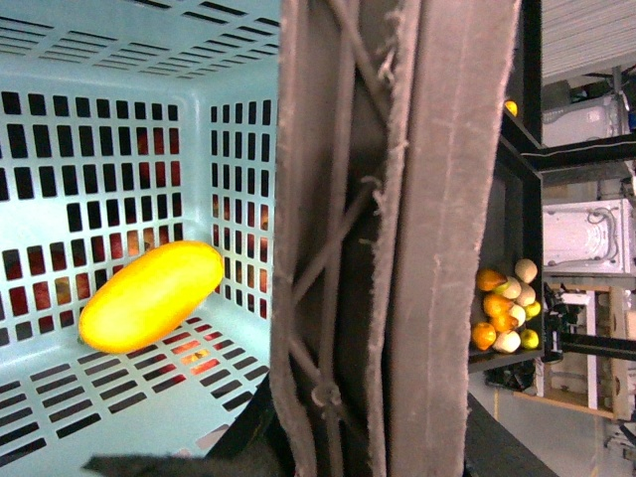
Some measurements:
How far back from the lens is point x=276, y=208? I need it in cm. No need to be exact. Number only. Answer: 7
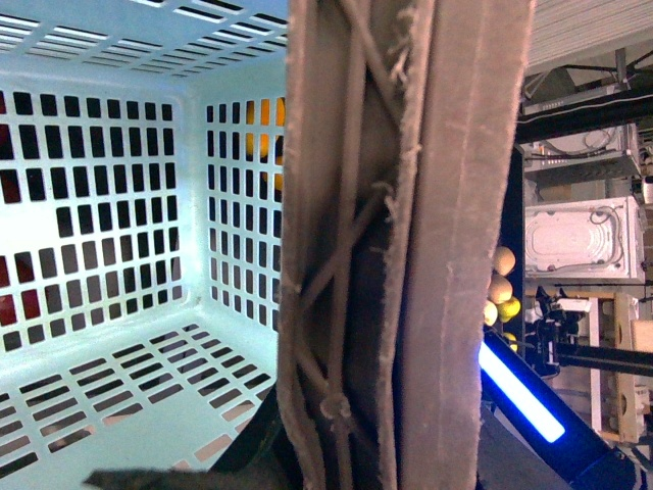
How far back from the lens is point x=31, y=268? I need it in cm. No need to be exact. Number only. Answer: 28
